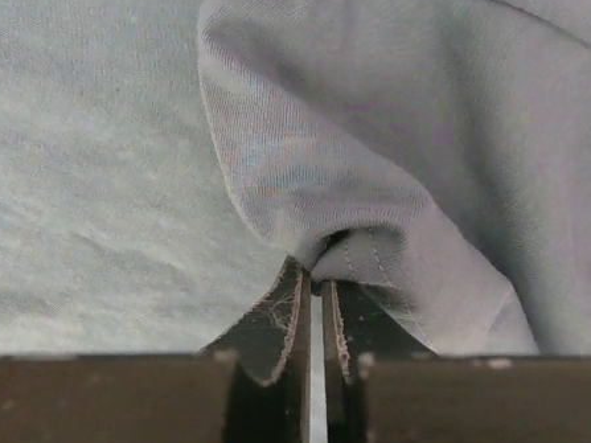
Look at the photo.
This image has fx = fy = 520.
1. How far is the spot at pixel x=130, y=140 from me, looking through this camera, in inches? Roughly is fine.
6 in
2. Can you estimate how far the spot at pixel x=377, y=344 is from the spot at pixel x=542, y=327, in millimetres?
112 mm
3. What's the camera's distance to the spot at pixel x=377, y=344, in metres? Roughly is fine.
0.08 m
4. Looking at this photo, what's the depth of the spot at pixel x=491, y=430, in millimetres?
31 mm
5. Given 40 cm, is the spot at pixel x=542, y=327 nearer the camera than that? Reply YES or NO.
YES
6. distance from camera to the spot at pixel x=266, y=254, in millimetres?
174 mm
